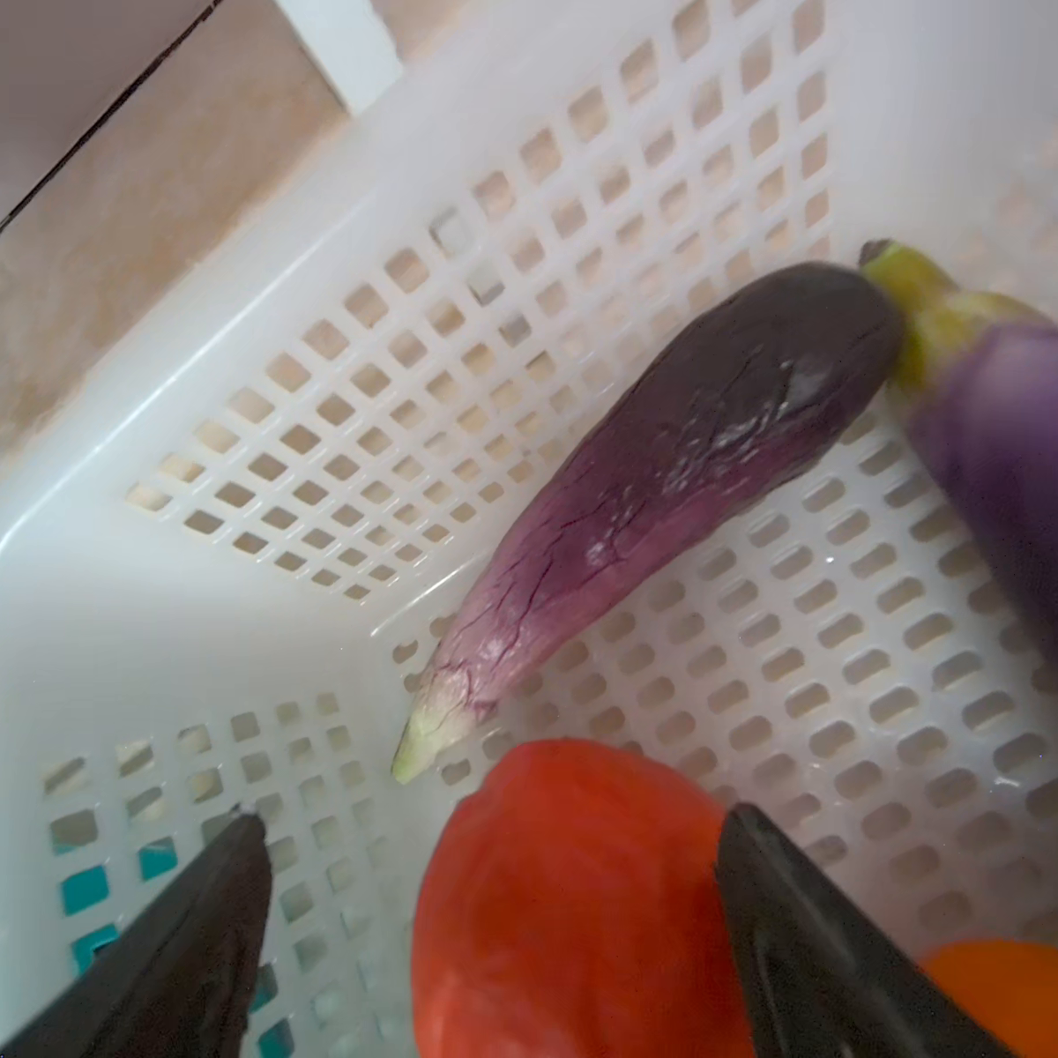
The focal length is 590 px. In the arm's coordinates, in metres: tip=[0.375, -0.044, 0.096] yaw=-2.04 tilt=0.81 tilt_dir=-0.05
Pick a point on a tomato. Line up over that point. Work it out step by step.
Tomato: pixel (560, 953)
Spot straight below the gripper: (596, 768)
Error right in the image ≈ 0.012 m, after correcting for the viewing angle (in raw pixels, the point is left of the landing spot)
Error up in the image ≈ -0.012 m
Image right, in the arm's axes = (cos(yaw), sin(yaw)) = (cos(-2.04), sin(-2.04)) = (-0.452, -0.892)
Image up, in the arm's axes = (-sin(yaw), cos(yaw)) = (0.892, -0.452)
Move = error right · image right + error up · image up = 0.012 · (-0.452, -0.892) + (-0.012) · (0.892, -0.452) = (-0.016, -0.005) m
New position = tip + move = (0.375, -0.044) + (-0.016, -0.005) = (0.359, -0.049) m
Length of the move = √((-0.016)² + (-0.005)²) = 0.017 m
Lined up before the move (within 0.02 m)? 0.017 < 0.02, so yes
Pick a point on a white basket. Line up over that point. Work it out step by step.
White basket: pixel (208, 578)
Spot straight below the gripper: (596, 768)
Error right in the image ≈ -0.082 m
Error up in the image ≈ 0.046 m
Image right, in the arm's axes = (cos(yaw), sin(yaw)) = (cos(-2.04), sin(-2.04)) = (-0.452, -0.892)
Image up, in the arm's axes = (-sin(yaw), cos(yaw)) = (0.892, -0.452)
Move = error right · image right + error up · image up = -0.082 · (-0.452, -0.892) + 0.046 · (0.892, -0.452) = (0.078, 0.052) m
New position = tip + move = (0.375, -0.044) + (0.078, 0.052) = (0.453, 0.008) m
Length of the move = √(0.078² + 0.052²) = 0.094 m
Lined up before the move (within 0.02 m)? 0.094 ≥ 0.02, so no
